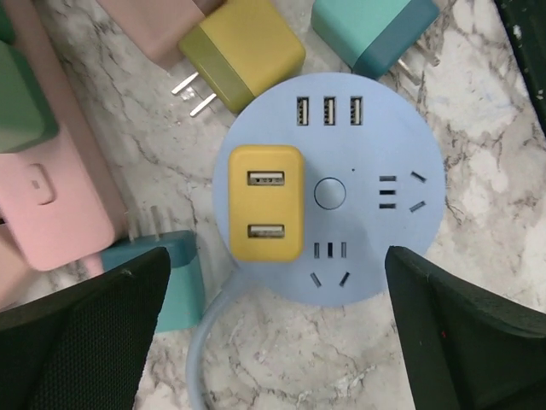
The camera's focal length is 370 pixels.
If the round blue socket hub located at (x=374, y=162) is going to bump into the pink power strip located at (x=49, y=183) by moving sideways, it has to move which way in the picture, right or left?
Left
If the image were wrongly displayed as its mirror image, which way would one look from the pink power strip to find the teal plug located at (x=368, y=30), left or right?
Left
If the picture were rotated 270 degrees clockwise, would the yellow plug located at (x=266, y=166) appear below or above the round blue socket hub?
Below
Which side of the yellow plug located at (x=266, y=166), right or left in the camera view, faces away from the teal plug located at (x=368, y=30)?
Left
